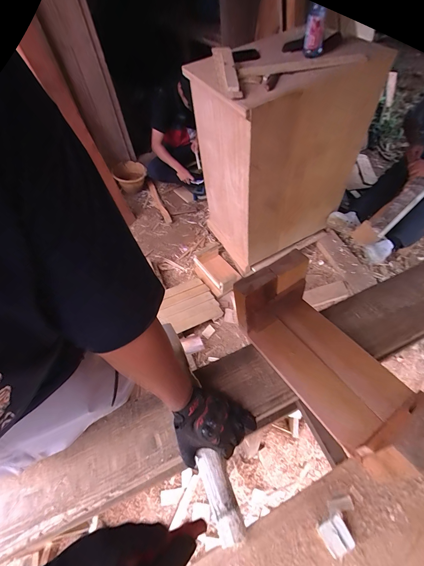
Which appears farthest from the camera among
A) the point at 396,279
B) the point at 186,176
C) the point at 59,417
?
the point at 186,176

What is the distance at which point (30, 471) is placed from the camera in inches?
20.70

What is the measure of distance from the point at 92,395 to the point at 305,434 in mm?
927

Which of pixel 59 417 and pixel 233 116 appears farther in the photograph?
pixel 233 116

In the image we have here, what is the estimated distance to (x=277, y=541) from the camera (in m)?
0.43

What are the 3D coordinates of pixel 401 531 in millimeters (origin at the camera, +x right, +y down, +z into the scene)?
(305, 399, 423)

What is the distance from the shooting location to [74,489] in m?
0.51

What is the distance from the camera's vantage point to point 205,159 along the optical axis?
52.91 inches

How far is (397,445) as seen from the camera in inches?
13.72

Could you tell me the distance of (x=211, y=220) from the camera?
1.64m

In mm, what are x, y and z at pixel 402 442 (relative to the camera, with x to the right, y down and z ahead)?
(250, 209, 344)

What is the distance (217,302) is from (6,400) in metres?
1.19

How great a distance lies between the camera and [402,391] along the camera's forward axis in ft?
1.70

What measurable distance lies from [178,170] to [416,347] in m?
1.77

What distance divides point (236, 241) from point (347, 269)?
620 millimetres

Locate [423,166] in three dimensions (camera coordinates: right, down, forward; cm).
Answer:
(104.5, -57.3, 129.6)

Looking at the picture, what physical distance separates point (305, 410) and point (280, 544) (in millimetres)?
223

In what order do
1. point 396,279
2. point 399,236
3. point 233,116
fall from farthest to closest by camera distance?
point 399,236, point 233,116, point 396,279

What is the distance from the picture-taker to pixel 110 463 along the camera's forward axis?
20.82 inches

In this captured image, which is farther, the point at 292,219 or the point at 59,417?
the point at 292,219

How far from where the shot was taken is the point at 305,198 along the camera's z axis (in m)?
1.26

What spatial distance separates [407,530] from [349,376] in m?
0.24

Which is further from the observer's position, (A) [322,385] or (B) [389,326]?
(B) [389,326]
